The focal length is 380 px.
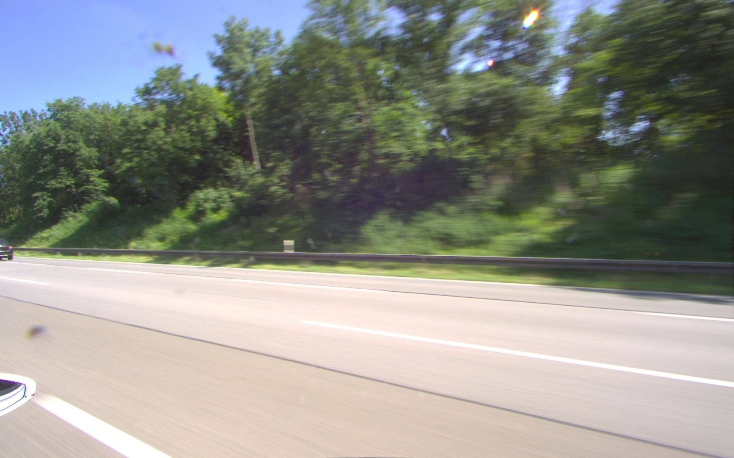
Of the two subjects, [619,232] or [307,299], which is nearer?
[307,299]

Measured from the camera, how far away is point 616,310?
7.66 metres

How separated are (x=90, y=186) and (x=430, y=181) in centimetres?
4800

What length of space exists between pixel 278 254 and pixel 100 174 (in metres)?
47.3

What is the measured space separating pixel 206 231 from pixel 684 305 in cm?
2836

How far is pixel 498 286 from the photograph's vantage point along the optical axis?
11379 millimetres

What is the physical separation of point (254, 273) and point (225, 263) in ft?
17.4

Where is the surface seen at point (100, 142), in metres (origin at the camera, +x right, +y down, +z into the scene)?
(-40.68, -13.67, 57.13)

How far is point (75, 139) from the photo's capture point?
151 feet

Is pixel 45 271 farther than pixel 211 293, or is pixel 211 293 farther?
pixel 45 271

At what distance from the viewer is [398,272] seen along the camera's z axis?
14731mm

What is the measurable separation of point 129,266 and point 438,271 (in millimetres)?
15943

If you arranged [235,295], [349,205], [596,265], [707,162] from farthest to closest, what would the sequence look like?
1. [349,205]
2. [707,162]
3. [596,265]
4. [235,295]

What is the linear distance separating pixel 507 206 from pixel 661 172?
6451mm

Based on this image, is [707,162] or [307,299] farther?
[707,162]

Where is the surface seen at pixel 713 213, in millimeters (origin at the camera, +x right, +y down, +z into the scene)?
(13476, -860, 14615)

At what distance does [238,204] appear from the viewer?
2968 cm

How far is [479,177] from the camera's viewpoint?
20.7 meters

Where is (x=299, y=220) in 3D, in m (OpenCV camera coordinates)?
(-4.78, -1.10, 26.41)

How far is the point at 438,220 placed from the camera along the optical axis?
2020 cm

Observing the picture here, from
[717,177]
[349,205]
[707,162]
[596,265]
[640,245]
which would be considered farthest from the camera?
[349,205]

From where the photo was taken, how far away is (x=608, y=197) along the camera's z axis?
17.5 m

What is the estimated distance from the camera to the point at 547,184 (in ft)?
65.2
